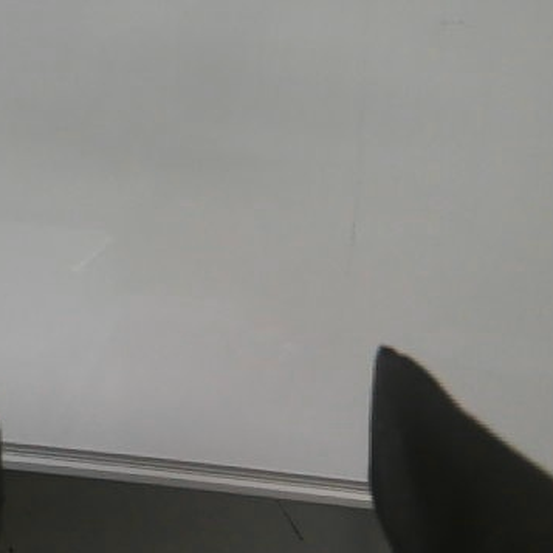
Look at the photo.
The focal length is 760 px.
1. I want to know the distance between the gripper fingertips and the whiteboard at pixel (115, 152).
8.7 in
